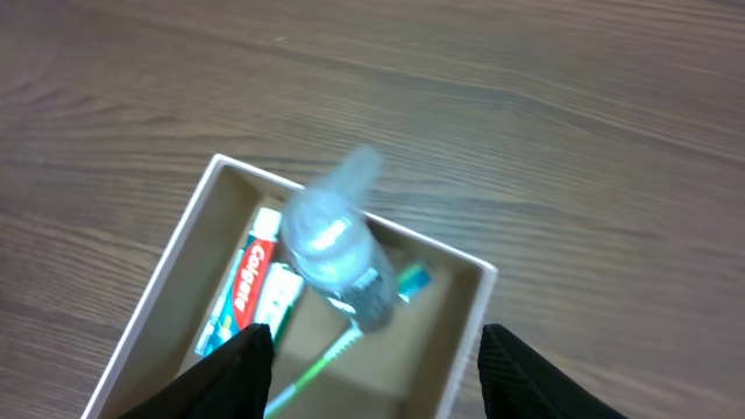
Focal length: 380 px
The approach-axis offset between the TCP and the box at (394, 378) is 0.149 m.
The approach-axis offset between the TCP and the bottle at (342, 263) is 0.090 m.
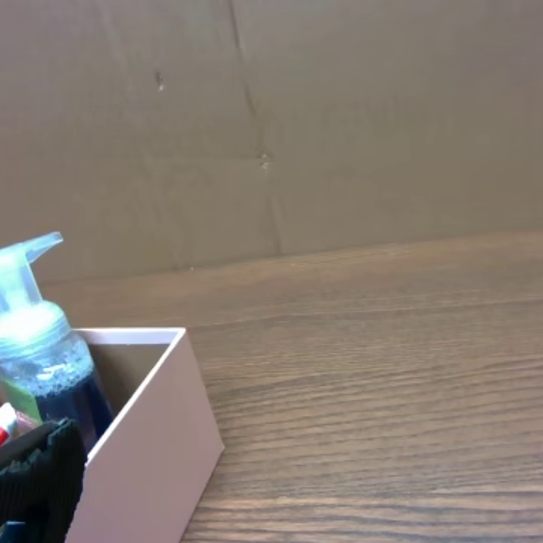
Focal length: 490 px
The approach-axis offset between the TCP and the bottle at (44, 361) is 0.161 m.
